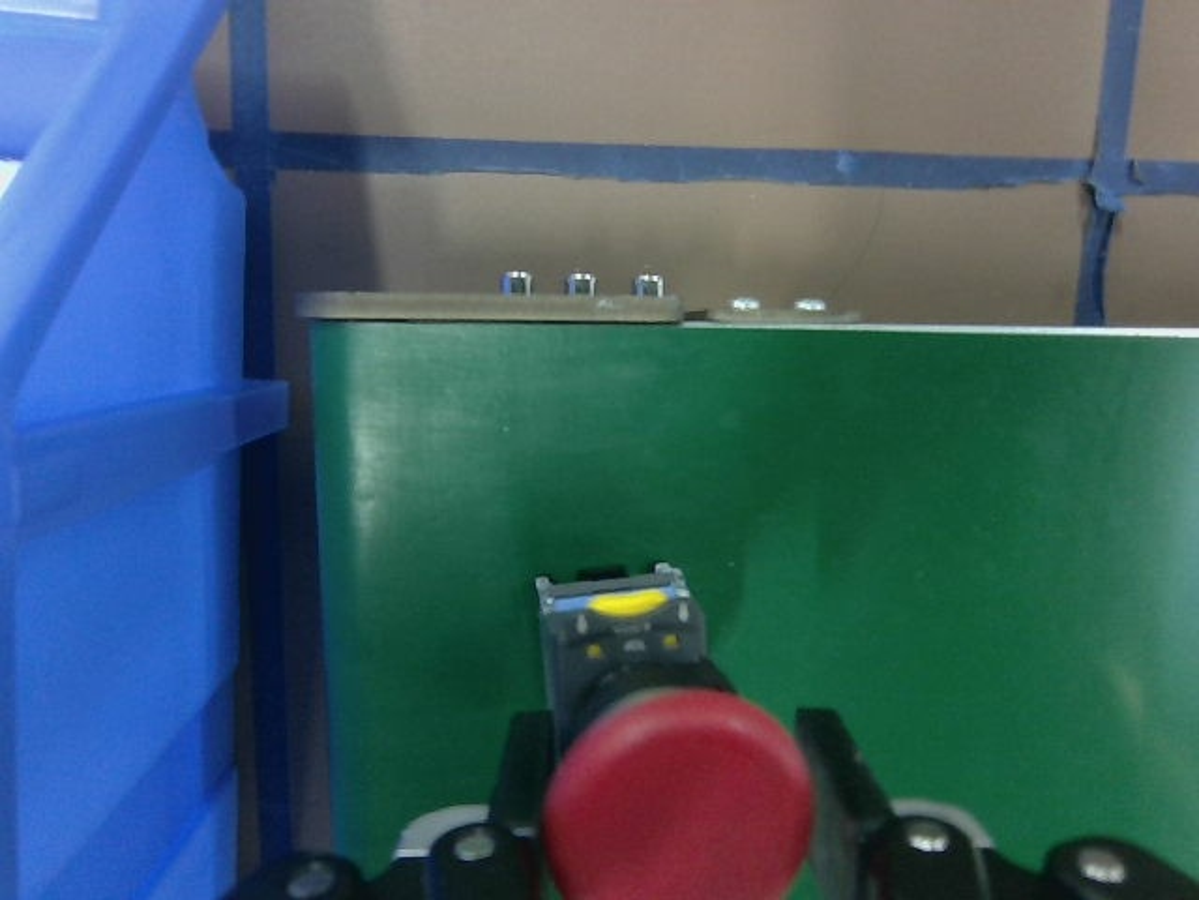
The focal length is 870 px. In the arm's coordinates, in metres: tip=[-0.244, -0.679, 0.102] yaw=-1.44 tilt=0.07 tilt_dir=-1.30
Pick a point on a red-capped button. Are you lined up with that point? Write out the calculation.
Red-capped button: at (680, 797)
Spot straight below the gripper: (672, 765)
Offset right in the image ≈ -0.002 m
Offset up in the image ≈ 0.008 m (measured in the arm's xy plane; from this camera angle, the point appears below the landing spot)
Image right, in the arm's axes = (cos(yaw), sin(yaw)) = (cos(-1.44), sin(-1.44)) = (0.130, -0.991)
Image up, in the arm's axes = (-sin(yaw), cos(yaw)) = (0.991, 0.130)
Move = offset right · image right + offset up · image up = -0.002 · (0.130, -0.991) + 0.008 · (0.991, 0.130) = (0.008, 0.003) m
Goal = tip + move = (-0.244, -0.679) + (0.008, 0.003) = (-0.236, -0.676) m
Length of the move = √(0.008² + 0.003²) = 0.009 m
Lined up (within 0.02 m)? 0.009 < 0.02, so yes
